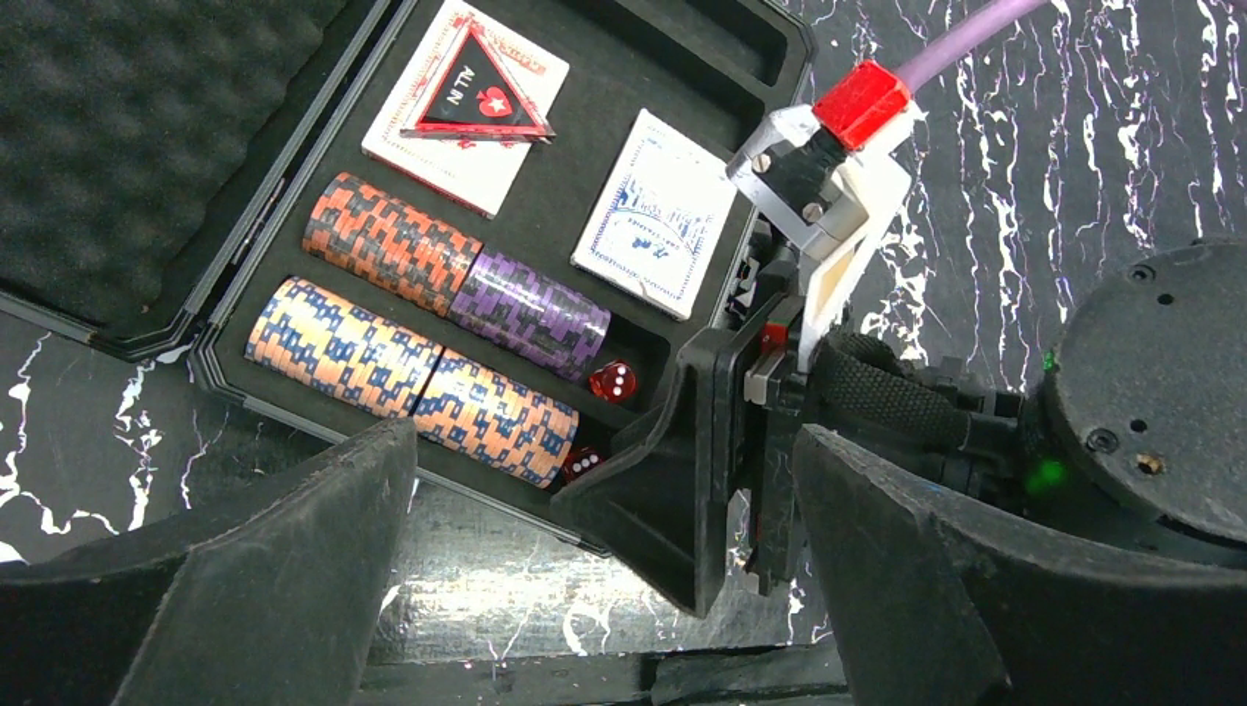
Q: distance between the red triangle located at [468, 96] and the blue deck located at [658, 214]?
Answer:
~0.106 metres
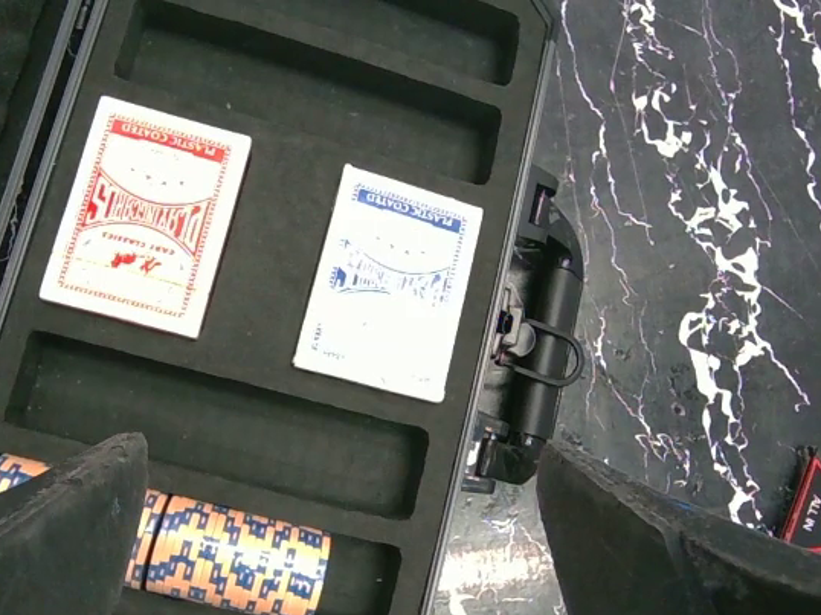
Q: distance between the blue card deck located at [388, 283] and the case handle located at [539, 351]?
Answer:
~0.096 metres
